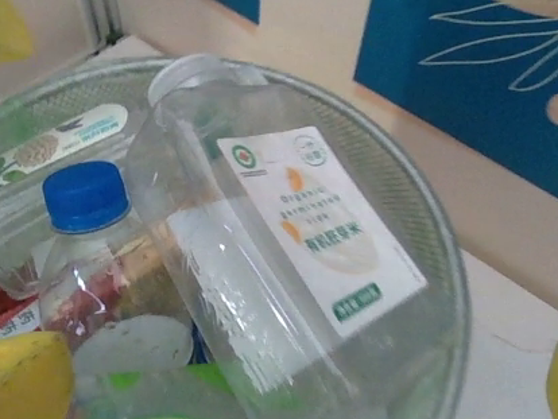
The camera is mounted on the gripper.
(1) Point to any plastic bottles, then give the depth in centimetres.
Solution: (278, 251), 19 cm
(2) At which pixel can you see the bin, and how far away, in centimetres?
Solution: (419, 204), 27 cm
